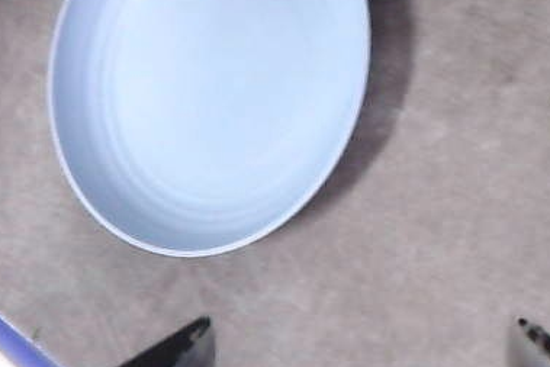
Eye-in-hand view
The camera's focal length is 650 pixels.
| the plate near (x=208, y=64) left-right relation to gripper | left |
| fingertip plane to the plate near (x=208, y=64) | 9.9 in |
